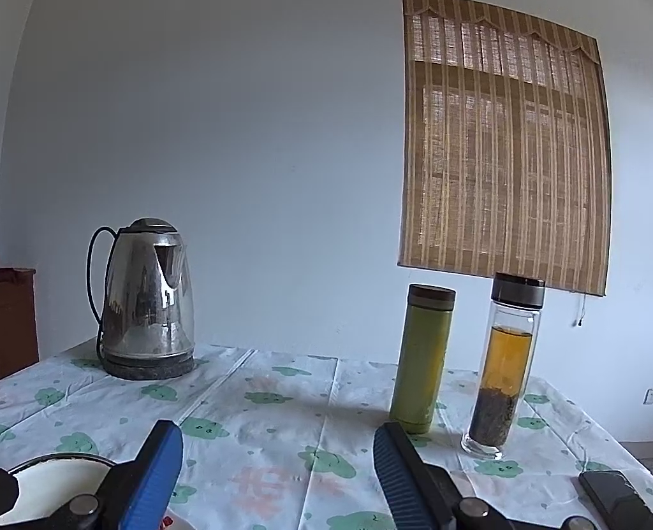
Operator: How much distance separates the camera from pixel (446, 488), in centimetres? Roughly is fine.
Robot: 9 cm.
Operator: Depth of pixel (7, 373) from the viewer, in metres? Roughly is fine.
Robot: 1.69 m.
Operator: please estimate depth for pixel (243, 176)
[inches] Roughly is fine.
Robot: 72 in.
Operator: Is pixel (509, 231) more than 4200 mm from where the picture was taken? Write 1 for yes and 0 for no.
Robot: 0
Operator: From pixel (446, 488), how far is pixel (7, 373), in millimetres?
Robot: 2557 mm.
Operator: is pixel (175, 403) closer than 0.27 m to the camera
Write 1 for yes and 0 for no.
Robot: 0
